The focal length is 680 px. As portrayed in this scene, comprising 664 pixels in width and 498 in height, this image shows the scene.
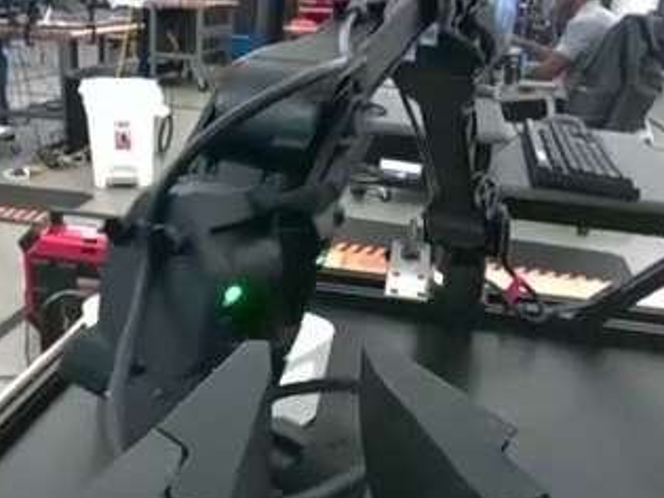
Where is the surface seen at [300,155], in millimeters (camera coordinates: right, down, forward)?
(-15, -43, 313)

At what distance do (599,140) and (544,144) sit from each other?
17.6 centimetres

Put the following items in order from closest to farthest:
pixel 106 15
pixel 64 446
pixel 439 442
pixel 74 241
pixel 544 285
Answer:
pixel 439 442 → pixel 64 446 → pixel 544 285 → pixel 74 241 → pixel 106 15

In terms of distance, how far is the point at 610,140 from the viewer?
1.44m

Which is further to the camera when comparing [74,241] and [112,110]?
[112,110]

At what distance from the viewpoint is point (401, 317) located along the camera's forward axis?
2.580ft

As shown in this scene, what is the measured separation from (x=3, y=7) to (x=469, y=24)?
14.294 feet

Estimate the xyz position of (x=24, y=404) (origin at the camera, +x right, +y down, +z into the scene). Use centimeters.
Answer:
(-25.9, 13.1, 54.7)

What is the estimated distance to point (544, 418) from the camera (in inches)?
24.78

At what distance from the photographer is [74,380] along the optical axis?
0.38 meters

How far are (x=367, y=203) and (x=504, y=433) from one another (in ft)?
11.64

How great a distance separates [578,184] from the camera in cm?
112.3

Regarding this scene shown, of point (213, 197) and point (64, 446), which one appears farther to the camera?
point (64, 446)

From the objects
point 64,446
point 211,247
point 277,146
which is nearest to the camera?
point 211,247

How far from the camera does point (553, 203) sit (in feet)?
3.68

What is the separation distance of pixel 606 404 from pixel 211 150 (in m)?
0.49

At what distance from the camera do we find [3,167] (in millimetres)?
4001

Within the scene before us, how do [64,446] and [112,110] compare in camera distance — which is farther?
[112,110]

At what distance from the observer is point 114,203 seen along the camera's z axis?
3.59 meters

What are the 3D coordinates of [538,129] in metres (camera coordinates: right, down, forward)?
(0.399, -0.234, 1.392)

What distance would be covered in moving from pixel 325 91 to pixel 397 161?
2.742 ft

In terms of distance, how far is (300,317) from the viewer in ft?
1.17

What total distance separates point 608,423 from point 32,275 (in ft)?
6.53
